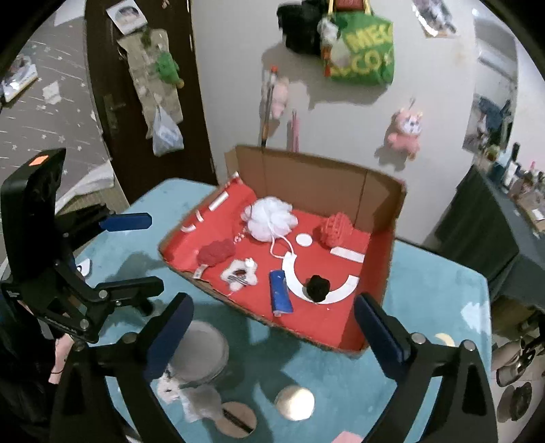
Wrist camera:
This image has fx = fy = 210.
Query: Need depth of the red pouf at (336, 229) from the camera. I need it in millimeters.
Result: Approximately 347 millimeters.
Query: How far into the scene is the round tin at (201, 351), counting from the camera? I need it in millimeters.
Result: Approximately 151 millimeters.
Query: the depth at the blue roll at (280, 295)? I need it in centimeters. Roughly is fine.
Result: Approximately 30 centimeters.
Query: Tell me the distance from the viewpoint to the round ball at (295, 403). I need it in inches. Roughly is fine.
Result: Approximately 6 inches.
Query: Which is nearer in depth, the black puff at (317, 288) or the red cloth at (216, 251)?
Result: The black puff.
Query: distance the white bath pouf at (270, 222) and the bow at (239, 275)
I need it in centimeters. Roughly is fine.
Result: Approximately 11 centimeters.
